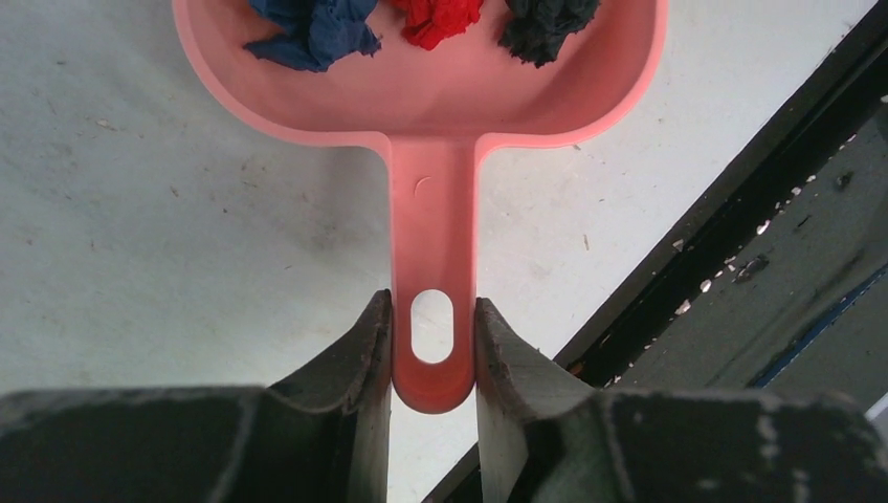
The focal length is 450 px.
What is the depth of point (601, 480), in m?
0.043
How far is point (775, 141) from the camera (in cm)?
18.3
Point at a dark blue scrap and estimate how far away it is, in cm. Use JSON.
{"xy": [328, 34], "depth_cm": 13.5}
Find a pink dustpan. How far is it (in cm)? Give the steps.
Pixel: (433, 107)
Edge pixels: (419, 48), (419, 410)
Apparent size = 410 - 48 = 362 px
Actual size ~ 11.7 cm
Distance = focal length * actual size / apparent size = 450 * 11.7 / 362 = 14.5 cm
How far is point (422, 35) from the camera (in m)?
0.145
